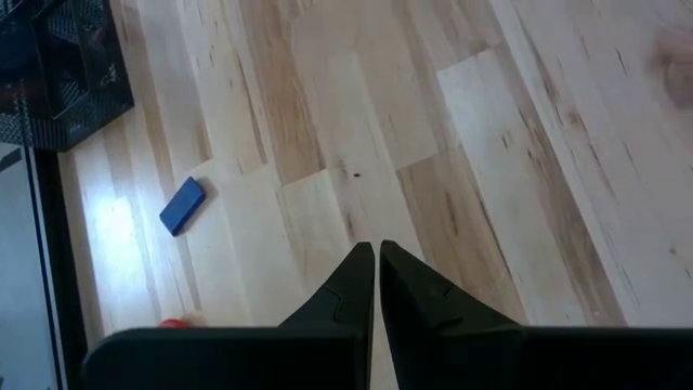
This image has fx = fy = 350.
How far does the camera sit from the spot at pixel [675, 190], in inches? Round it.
about 7in
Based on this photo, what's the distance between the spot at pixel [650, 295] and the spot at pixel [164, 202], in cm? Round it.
about 33cm
